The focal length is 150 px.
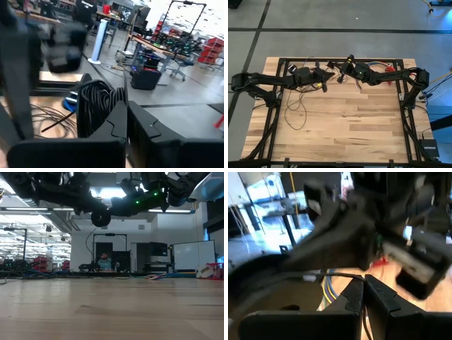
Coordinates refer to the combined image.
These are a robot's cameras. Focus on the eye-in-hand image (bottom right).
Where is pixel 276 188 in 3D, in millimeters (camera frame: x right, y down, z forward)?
(-1424, -1523, 3460)

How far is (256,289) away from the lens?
3.93 inches

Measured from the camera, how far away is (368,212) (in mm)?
139

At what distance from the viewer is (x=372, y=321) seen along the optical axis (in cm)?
8.3

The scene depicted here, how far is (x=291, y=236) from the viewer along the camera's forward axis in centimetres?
304.6

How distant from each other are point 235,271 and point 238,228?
484.5 cm

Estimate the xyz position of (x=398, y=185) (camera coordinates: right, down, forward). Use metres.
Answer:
(0.051, -0.062, 0.130)

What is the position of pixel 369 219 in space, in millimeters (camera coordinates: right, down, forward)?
(24, -29, 121)

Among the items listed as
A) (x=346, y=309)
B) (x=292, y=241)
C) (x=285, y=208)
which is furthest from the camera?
(x=292, y=241)

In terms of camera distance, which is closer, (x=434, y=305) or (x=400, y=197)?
(x=400, y=197)

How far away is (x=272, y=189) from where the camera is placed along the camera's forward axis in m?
3.515

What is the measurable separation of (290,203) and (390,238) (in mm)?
2656

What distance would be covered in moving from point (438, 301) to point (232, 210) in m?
4.737

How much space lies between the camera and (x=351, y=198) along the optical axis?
5.81 inches

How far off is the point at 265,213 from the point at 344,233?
8.914 feet

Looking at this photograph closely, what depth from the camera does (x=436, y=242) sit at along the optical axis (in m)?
0.102

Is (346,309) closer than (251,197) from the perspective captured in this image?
Yes

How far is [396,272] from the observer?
0.495 m

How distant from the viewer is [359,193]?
14.6 cm

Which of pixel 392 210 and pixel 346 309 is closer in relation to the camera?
pixel 346 309

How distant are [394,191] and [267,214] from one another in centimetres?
265.4

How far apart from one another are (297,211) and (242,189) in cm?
237.4

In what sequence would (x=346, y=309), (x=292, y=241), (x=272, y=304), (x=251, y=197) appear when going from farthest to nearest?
(x=251, y=197), (x=292, y=241), (x=272, y=304), (x=346, y=309)
